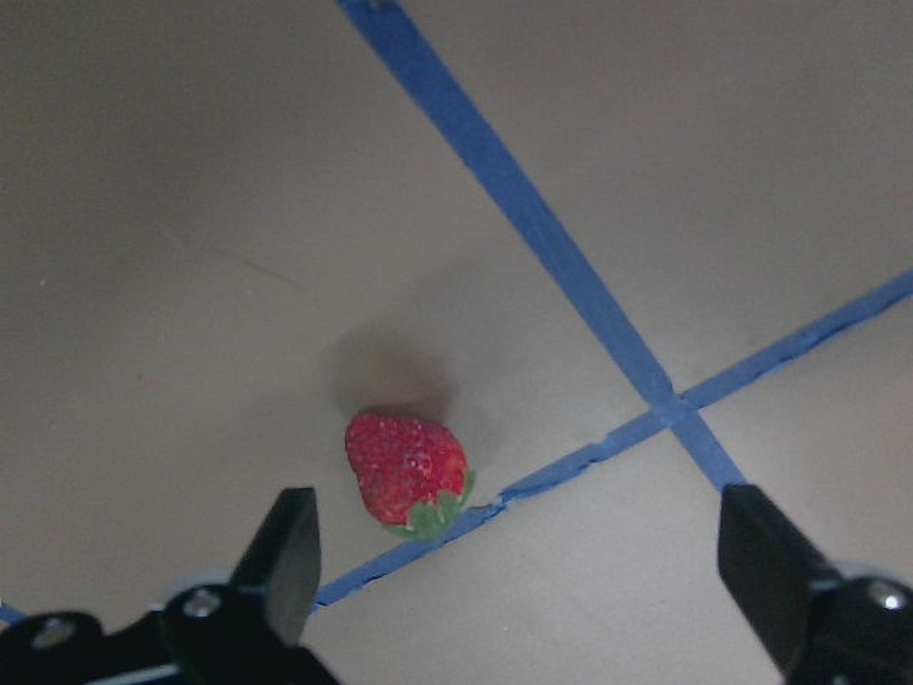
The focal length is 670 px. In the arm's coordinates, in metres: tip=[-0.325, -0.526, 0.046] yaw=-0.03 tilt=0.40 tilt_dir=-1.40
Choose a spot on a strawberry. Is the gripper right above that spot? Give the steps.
Strawberry: pixel (410, 464)
Going straight down, the gripper lands at: (497, 391)
Error right in the picture ~ -0.025 m
Error up in the picture ~ -0.005 m
Picture right, in the arm's axes = (cos(yaw), sin(yaw)) = (cos(-0.03), sin(-0.03)) = (1.000, -0.030)
Picture up, in the arm's axes = (-sin(yaw), cos(yaw)) = (0.030, 1.000)
Move = error right * picture right + error up * picture up = -0.025 * (1.000, -0.030) + (-0.005) * (0.030, 1.000) = (-0.025, -0.004) m
New position = tip + move = (-0.325, -0.526) + (-0.025, -0.004) = (-0.350, -0.530) m
Distance to move = sqrt((-0.025)**2 + (-0.004)**2) = 0.025 m
Lined up (within 0.02 m)? 0.025 >= 0.02, so no
